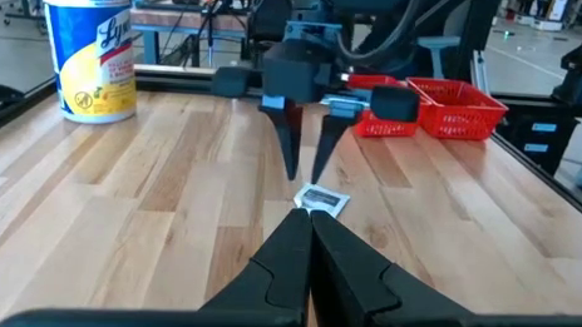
Q1. Tell me the distance from the viewpoint to the red trays at <453, 108>.
A1. 602 millimeters from the camera.

Q2. Relative to the camera, is the point at <295, 92> farther off than the packet at <321, 198>?
A2. No.

Q3. please estimate depth for the point at <212, 229>
A3. Estimated at 383 millimeters.

Q4. How much further from the camera does the point at <132, 148> appear to be than the point at <410, 115>?
A4. The point at <132, 148> is farther by 186 millimeters.

Q5. What's the depth of the point at <415, 183> in this frame?
A5. Its depth is about 498 millimeters.

Q6. Depth to the point at <363, 77>, please.
A6. The depth is 709 millimeters.

Q7. Checking: how far is the point at <295, 191> from my camera right now?
A7. Roughly 460 millimeters from the viewpoint.

Q8. Compute the norm of the vector from the point at <295, 92> to the point at <410, 115>.
A8. About 100 millimeters, straight-line.

